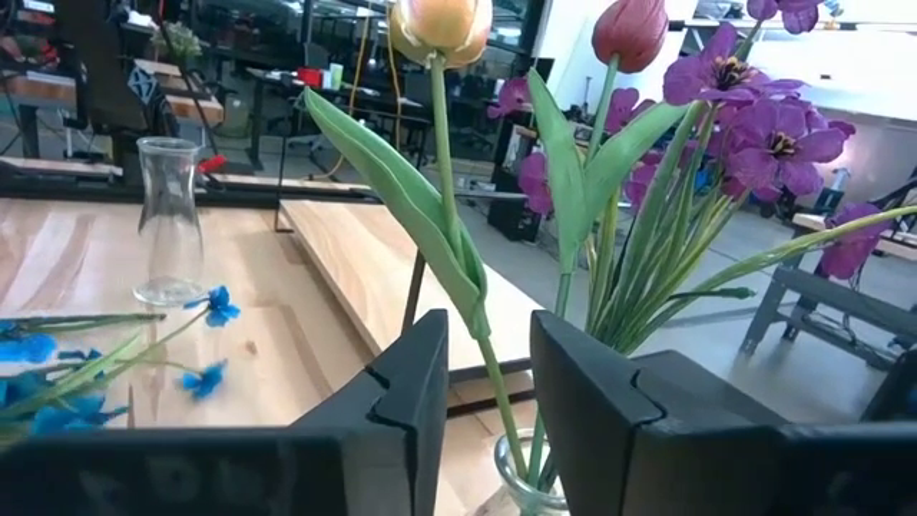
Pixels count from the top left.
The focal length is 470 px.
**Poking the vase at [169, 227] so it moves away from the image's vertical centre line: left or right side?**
right

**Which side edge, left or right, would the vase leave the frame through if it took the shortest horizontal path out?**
left

